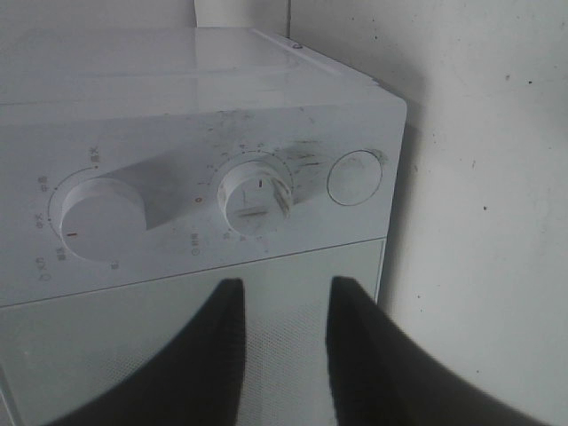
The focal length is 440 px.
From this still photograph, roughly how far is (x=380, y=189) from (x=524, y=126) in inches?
3.50

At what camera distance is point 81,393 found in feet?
0.86

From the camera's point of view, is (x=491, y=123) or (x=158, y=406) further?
(x=491, y=123)

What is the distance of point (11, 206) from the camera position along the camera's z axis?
20.3cm

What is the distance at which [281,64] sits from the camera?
1.039 feet

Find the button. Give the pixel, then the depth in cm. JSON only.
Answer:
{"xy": [355, 177], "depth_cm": 25.9}

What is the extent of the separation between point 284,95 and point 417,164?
0.10 metres

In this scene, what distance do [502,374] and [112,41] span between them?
14.75 inches

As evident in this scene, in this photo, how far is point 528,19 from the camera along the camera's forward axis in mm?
192

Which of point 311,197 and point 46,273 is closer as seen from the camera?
point 46,273

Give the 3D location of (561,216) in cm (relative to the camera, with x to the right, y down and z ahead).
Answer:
(11.6, 0.9, 18.7)

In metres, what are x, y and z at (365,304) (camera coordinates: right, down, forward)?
(0.018, 0.025, 0.100)

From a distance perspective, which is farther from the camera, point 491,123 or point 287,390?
point 287,390

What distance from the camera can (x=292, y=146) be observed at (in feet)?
0.78

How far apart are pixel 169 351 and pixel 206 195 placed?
0.510 feet

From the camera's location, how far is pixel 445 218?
0.26m

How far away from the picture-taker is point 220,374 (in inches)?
3.22

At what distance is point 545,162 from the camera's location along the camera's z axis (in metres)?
0.19
